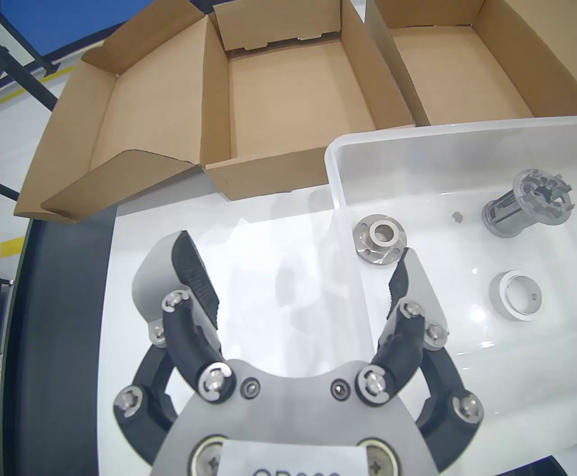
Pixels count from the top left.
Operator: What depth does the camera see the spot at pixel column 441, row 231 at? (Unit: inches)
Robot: 9.1 in
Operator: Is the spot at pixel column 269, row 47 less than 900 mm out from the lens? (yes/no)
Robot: yes
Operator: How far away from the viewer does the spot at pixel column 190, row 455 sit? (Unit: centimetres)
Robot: 4.9 cm
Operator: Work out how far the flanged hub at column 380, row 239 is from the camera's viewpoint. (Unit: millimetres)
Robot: 227 mm
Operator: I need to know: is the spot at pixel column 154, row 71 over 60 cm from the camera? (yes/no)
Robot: no
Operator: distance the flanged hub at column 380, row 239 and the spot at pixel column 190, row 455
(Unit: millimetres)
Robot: 224 mm
